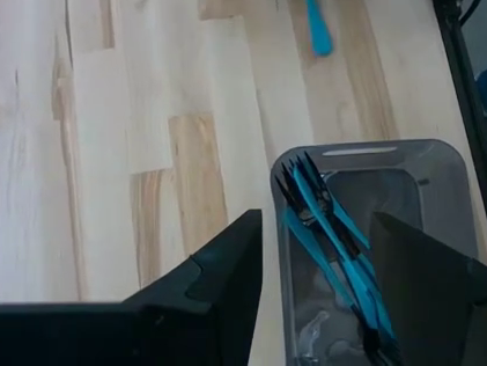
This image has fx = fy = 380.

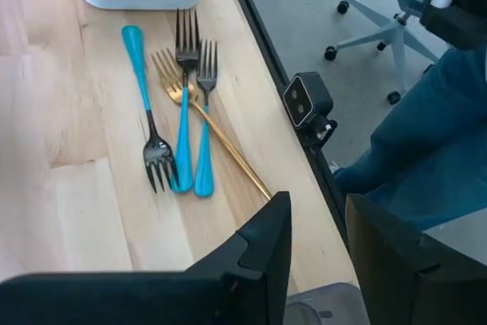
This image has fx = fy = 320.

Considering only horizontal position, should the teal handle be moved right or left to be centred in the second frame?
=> Right
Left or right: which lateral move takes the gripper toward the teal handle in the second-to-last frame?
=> Right
